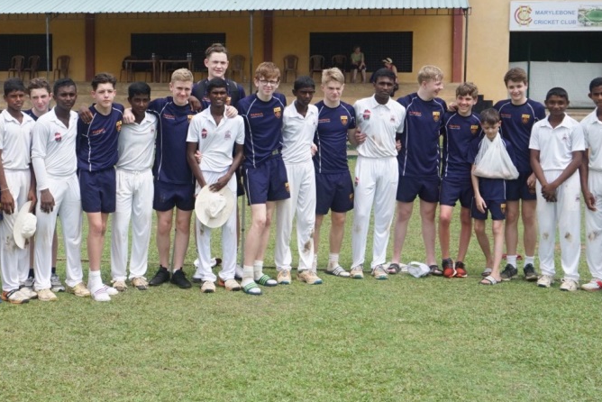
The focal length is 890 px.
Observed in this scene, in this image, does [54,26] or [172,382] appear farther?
[54,26]

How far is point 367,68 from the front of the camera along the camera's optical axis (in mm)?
24174

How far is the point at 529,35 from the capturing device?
24125mm

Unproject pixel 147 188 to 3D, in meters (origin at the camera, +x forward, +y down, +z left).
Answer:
(7.74, -0.11, 1.35)

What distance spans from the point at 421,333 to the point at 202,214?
2194 mm

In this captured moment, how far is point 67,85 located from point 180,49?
17584 mm

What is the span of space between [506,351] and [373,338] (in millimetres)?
891

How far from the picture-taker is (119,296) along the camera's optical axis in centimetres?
761

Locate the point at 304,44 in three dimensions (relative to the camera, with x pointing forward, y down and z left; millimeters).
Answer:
(24188, -4225, -69)

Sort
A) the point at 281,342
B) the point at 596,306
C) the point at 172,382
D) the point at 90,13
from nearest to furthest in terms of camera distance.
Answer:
1. the point at 172,382
2. the point at 281,342
3. the point at 596,306
4. the point at 90,13

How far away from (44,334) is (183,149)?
7.35 ft

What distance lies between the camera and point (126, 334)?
6.40 metres

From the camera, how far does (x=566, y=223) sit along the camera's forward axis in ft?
27.8

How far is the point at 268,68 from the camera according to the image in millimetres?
7917

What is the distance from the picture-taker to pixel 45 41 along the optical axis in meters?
24.7

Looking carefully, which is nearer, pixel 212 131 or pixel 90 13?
pixel 212 131

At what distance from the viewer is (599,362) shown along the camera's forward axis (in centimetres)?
620

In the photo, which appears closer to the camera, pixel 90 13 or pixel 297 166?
pixel 297 166

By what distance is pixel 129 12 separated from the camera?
70.8 feet

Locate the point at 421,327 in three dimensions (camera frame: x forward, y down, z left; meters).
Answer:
(6.91, 0.94, -0.88)

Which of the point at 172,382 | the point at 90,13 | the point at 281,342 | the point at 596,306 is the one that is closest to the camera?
the point at 172,382

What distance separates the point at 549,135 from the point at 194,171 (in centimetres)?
323

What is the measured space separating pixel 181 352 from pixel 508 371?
2.09 m
